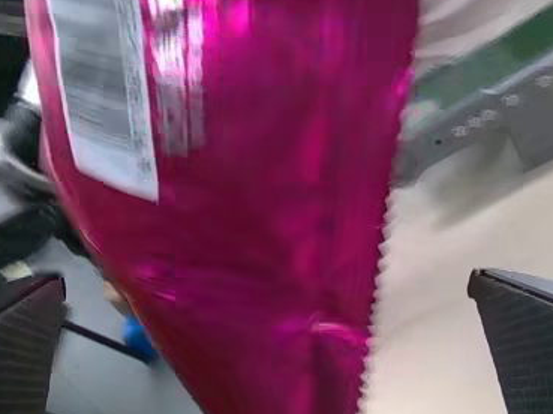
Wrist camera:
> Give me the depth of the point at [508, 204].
42.0 cm
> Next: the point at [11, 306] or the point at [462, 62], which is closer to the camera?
the point at [11, 306]
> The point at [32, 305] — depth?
8.2 cm
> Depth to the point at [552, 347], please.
8.2 cm
